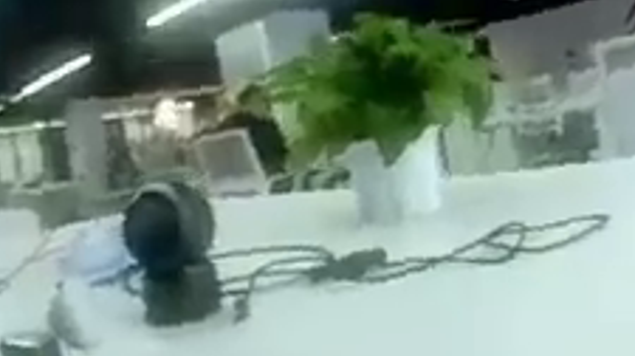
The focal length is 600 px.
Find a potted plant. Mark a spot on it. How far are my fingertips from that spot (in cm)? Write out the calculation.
Where the fingertips would meet: at (311, 346), depth ~ 12.8 cm
Potted plant: at (371, 97), depth ~ 82.5 cm
Forward = object depth - fingertip depth = 82.5 - 12.8 = 69.7 cm
Right of the fingertips ~ 14.0 cm
Down from the fingertips ~ -6.1 cm
Straight-line distance = sqrt(forward**2 + right**2 + down**2) = sqrt(69.7**2 + 14.0**2 + (-6.1)**2) = 71.4 cm
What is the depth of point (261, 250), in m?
0.860
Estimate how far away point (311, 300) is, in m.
0.562
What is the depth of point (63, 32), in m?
5.222
